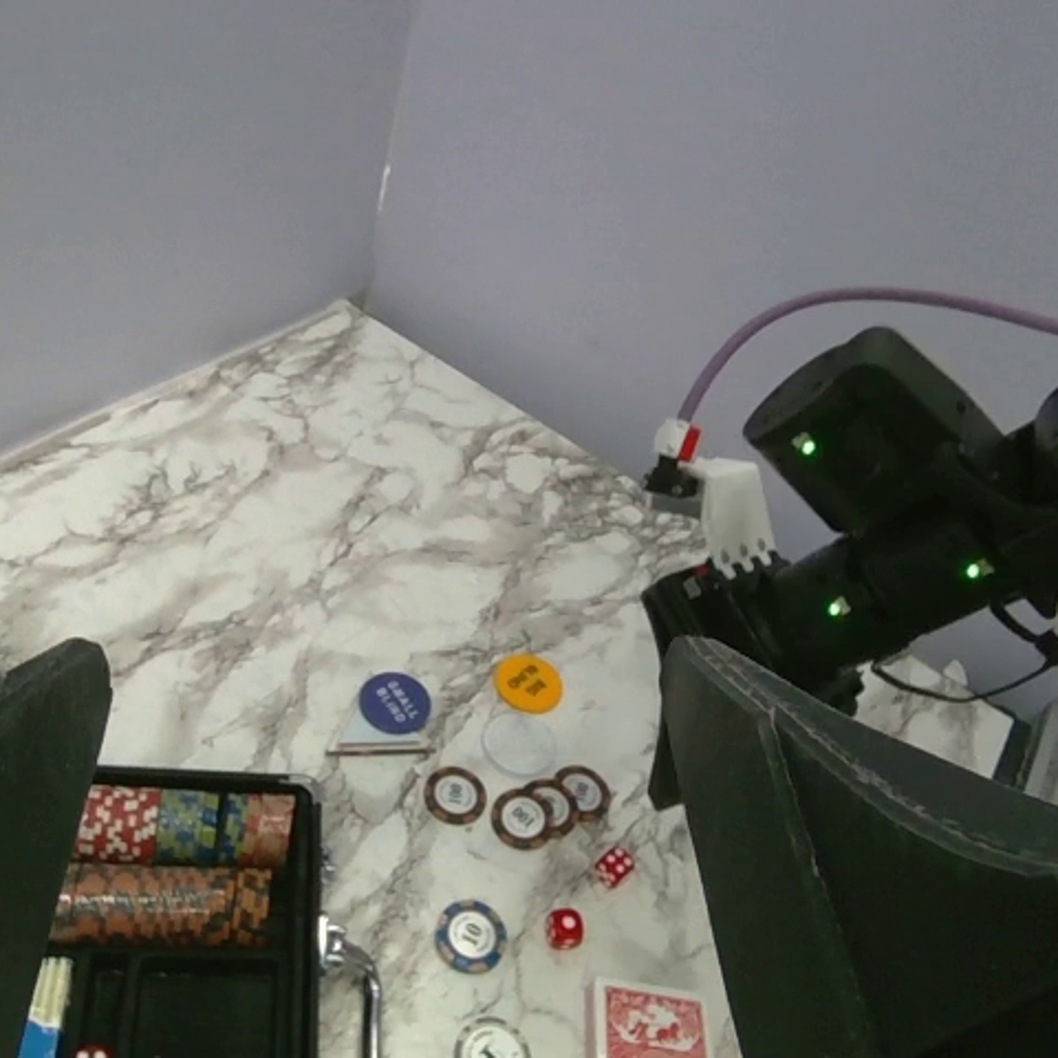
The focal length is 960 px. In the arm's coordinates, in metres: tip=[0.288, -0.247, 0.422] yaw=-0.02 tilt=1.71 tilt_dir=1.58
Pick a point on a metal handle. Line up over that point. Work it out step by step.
Metal handle: pixel (340, 948)
Where the gripper would land: below the picture
Offset right in the picture ≈ 0.033 m
Offset up in the picture ≈ 0.137 m
Picture right, in the arm's axes = (cos(yaw), sin(yaw)) = (cos(-0.02), sin(-0.02)) = (1.000, -0.020)
Picture up, in the arm's axes = (-sin(yaw), cos(yaw)) = (0.020, 1.000)
Move = offset right × picture right + offset up × picture up = 0.033 × (1.000, -0.020) + 0.137 × (0.020, 1.000) = (0.036, 0.136) m
New position = tip + move = (0.288, -0.247) + (0.036, 0.136) = (0.324, -0.111) m
Distance to move = √(0.036² + 0.136²) = 0.141 m
Lined up before the move (within 0.02 m)? 0.141 ≥ 0.02, so no
